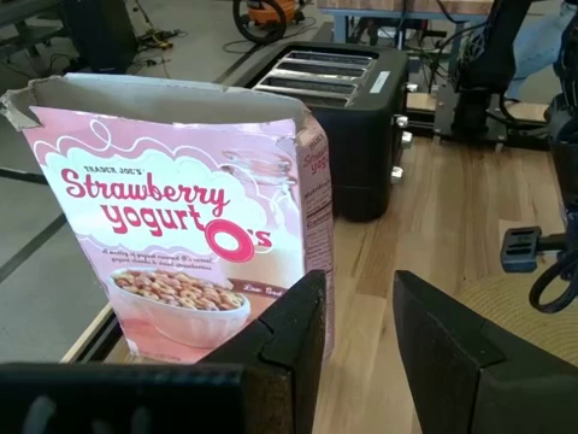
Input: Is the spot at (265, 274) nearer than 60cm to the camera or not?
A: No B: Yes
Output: B
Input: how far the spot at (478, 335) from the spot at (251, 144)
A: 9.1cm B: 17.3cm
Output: B
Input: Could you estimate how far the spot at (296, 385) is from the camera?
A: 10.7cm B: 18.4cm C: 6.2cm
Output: C
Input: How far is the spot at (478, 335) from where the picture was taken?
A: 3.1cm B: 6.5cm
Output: B
